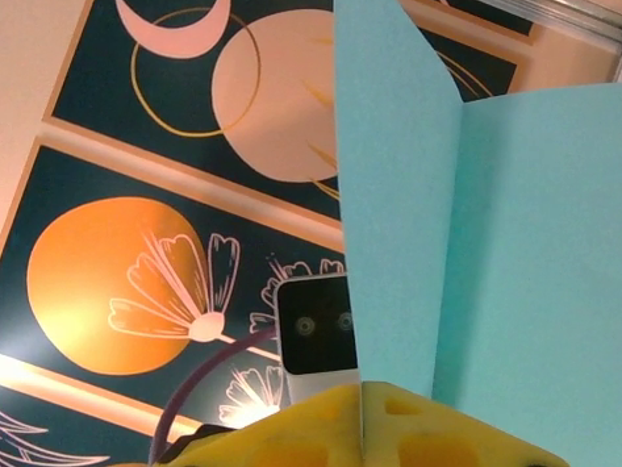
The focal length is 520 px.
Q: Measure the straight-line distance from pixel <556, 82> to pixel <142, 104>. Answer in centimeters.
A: 60.8 centimeters
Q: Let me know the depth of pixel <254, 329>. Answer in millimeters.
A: 771 millimeters
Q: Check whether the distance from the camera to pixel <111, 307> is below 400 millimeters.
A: no
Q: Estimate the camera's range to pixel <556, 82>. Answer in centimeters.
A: 73.7 centimeters
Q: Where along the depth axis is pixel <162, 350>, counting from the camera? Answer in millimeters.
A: 777 millimeters
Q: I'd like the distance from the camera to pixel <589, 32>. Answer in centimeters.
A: 71.9 centimeters
